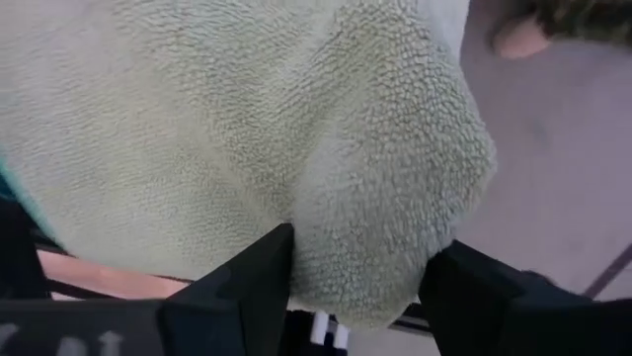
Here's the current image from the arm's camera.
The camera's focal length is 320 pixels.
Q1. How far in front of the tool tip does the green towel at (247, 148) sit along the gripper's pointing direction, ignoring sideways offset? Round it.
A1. 0.01 m

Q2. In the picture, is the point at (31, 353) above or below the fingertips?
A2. below

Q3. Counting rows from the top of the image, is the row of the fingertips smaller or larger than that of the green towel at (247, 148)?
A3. larger

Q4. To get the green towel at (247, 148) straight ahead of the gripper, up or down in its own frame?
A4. up

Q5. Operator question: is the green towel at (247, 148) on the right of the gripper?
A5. no

